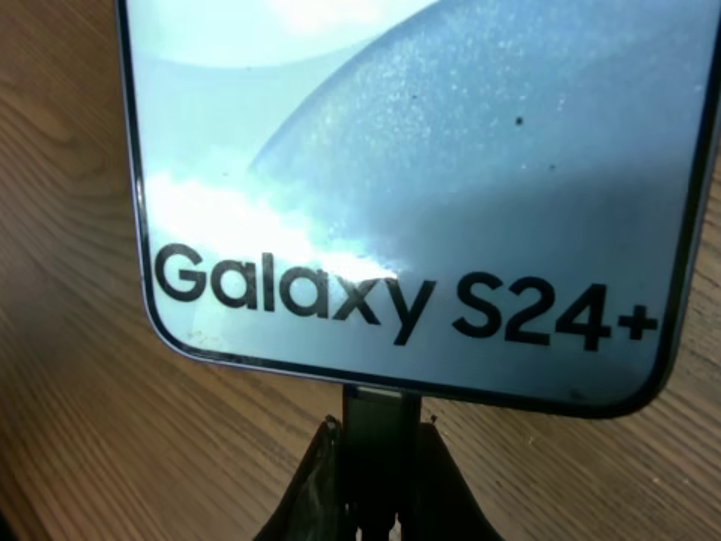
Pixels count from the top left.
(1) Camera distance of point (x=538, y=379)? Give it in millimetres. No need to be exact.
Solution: 61
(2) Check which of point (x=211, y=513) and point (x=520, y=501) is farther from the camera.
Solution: point (x=211, y=513)
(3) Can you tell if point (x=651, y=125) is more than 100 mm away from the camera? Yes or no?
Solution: No.
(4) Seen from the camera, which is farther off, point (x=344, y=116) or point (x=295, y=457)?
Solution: point (x=295, y=457)
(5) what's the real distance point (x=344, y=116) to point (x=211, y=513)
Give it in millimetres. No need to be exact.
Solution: 235
